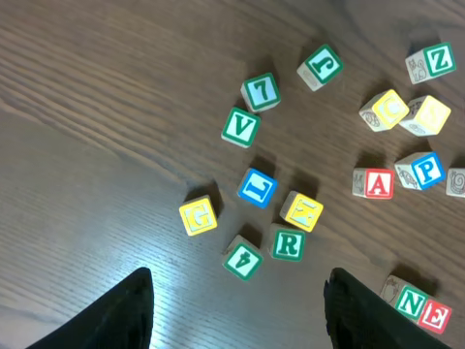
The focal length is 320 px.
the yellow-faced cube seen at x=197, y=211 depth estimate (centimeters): 30.4
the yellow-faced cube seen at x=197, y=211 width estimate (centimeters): 3.1
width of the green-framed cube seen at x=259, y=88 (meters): 0.034
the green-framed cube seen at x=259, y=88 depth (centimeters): 30.4
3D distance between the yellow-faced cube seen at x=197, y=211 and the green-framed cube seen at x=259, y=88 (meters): 0.133
